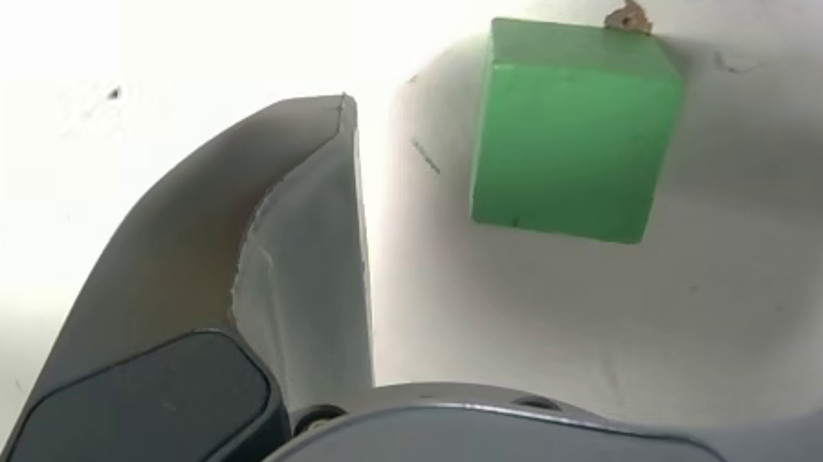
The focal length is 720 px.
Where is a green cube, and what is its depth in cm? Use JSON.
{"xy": [574, 131], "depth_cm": 15.5}
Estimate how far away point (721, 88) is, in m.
0.184
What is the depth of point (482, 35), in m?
0.190
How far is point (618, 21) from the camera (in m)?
0.182
